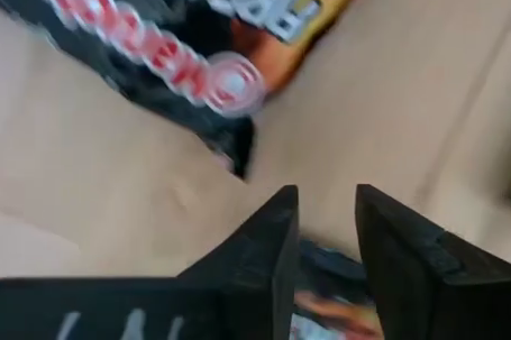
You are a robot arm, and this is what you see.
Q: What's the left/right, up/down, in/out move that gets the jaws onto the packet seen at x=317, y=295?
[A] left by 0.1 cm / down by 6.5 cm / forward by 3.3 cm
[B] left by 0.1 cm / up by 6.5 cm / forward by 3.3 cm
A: A
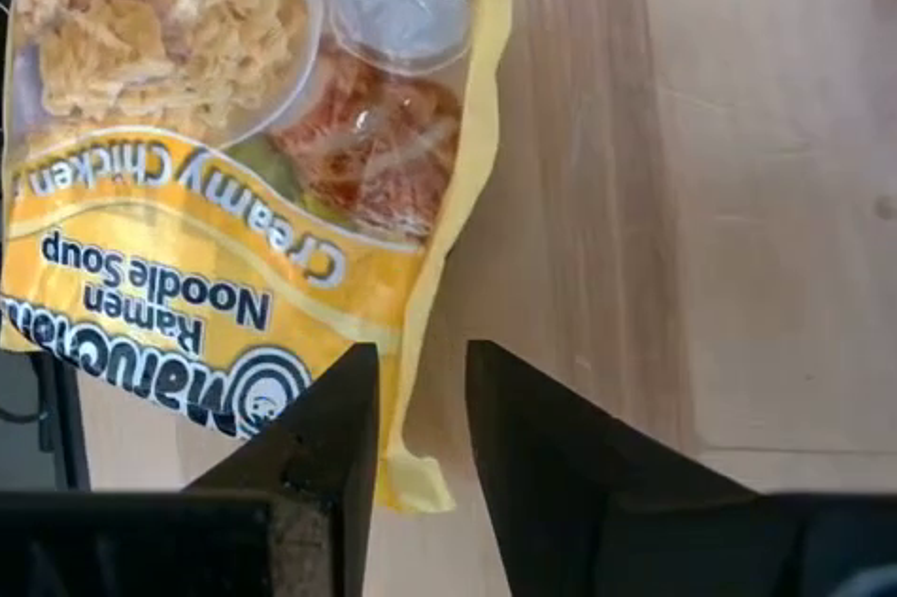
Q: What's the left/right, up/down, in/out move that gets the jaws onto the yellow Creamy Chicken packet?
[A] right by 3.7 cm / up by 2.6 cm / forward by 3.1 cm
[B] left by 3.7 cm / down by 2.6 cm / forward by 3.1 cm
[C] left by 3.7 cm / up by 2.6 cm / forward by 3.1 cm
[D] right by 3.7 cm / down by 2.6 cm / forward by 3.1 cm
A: C
